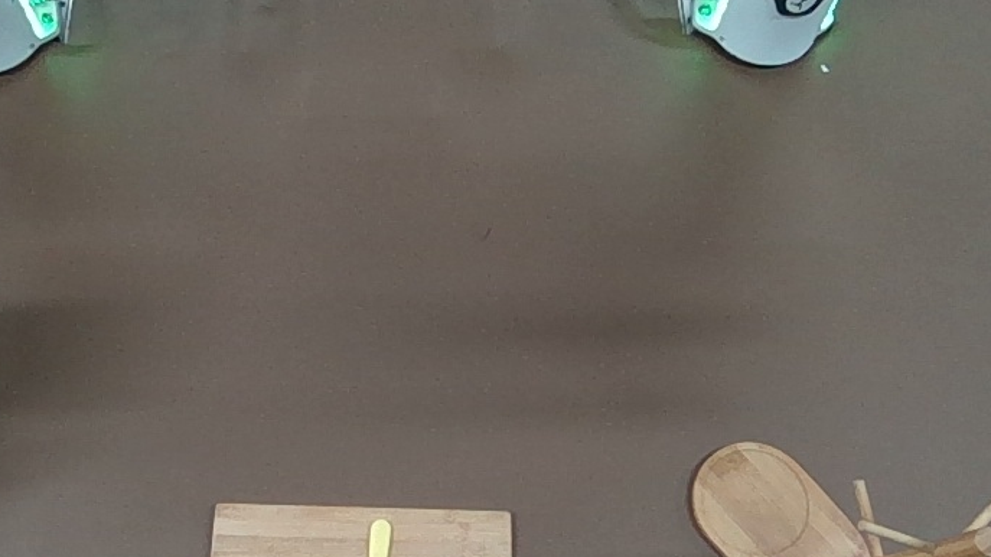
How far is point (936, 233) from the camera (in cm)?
118.8
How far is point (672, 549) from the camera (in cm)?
105.2
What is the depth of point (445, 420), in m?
1.112
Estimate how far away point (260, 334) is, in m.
1.152
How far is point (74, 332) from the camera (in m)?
1.158
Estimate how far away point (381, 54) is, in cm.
128.2
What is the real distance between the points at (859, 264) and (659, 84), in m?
0.344
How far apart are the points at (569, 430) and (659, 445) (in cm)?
10.4
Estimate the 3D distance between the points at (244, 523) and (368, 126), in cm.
53.9
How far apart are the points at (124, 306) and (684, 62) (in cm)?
80.8
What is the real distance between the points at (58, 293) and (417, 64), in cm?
55.8
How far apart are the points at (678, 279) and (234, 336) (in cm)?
55.0
